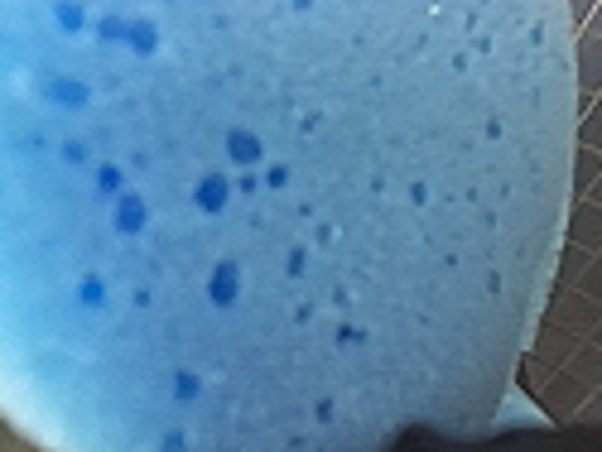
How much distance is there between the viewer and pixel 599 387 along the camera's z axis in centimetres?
56.2

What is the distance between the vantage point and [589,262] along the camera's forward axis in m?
0.53

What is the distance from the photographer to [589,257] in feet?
1.72

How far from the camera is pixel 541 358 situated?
1.880 feet

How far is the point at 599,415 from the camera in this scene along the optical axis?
0.57 metres

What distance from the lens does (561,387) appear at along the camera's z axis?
1.893 feet

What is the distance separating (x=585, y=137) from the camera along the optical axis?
489 mm

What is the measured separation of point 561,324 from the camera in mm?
555

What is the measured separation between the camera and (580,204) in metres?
0.51
